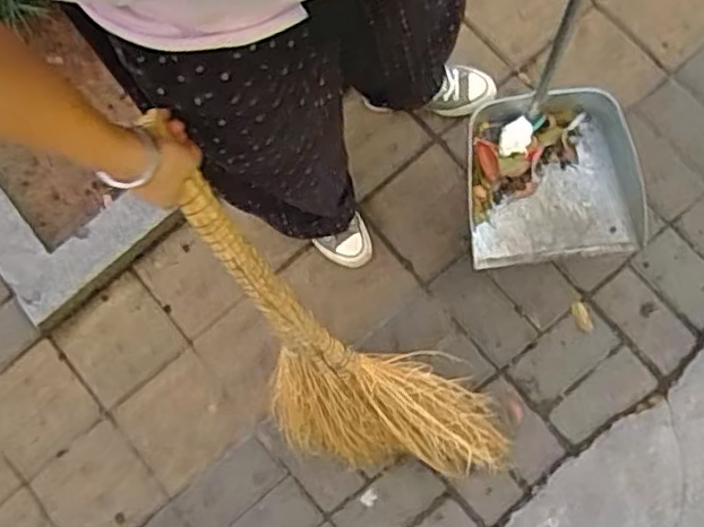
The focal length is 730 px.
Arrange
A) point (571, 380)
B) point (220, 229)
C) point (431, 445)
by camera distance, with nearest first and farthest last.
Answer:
point (220, 229)
point (431, 445)
point (571, 380)

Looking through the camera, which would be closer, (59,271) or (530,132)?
(530,132)

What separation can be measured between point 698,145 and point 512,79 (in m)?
0.362

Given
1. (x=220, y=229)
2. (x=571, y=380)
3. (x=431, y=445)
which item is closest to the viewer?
(x=220, y=229)

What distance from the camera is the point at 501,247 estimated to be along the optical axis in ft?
3.954

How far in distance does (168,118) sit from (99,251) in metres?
0.780

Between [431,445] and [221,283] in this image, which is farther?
[221,283]

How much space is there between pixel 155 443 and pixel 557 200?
2.753 ft

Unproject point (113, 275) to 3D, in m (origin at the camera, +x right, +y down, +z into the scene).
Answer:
(-0.459, 0.023, 1.409)

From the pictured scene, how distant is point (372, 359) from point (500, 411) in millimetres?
317

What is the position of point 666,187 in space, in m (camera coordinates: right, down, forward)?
(0.575, -0.140, 1.339)

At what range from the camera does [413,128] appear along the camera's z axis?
4.608 ft

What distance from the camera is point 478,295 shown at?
1.343m

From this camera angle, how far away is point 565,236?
121.2 cm

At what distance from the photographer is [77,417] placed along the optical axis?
53.98 inches

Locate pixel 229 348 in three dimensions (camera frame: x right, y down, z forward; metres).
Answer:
(-0.230, 0.160, 1.366)

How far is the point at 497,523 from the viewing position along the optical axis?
1249 millimetres

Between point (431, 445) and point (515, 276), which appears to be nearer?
point (431, 445)

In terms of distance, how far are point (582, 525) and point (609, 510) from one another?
51mm

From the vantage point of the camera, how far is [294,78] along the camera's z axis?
0.669 m

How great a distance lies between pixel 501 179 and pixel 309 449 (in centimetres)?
55.3

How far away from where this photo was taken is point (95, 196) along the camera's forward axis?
4.769ft

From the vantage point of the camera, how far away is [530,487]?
1.255m
